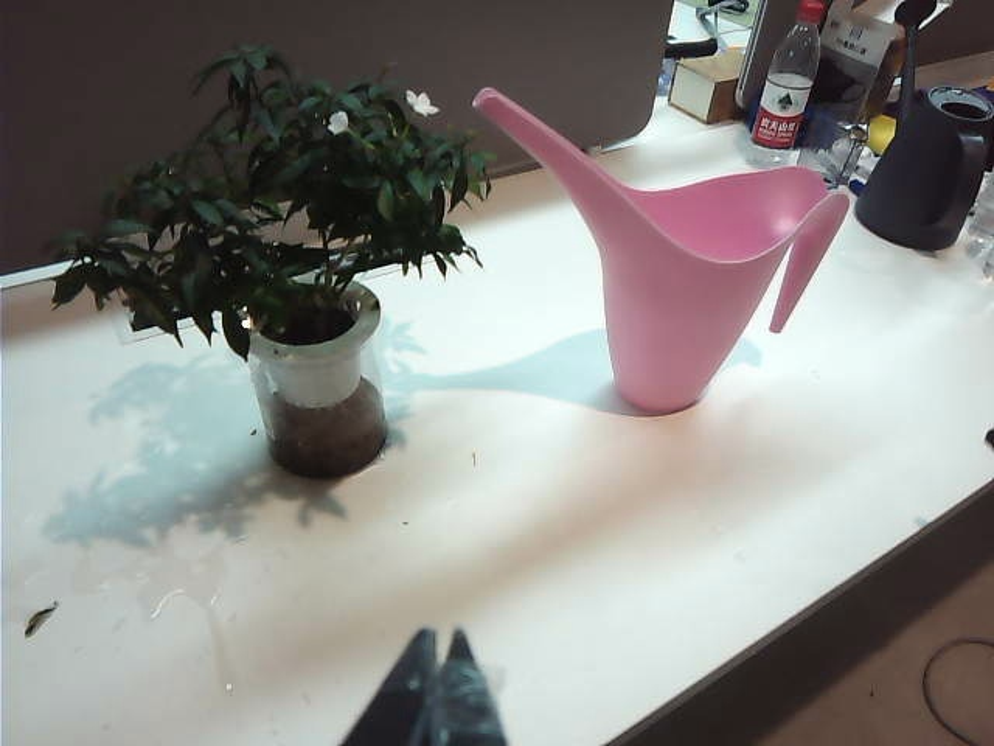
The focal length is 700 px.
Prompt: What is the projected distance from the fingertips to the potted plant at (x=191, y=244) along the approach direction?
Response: Roughly 0.317m ahead of the tips.

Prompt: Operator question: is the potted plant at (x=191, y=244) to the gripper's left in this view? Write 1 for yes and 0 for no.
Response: 1

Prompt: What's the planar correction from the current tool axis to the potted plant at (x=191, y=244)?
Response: Shift 0.173m to the left and 0.049m down.

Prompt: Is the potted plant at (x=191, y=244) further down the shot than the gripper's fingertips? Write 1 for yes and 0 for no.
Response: 0.

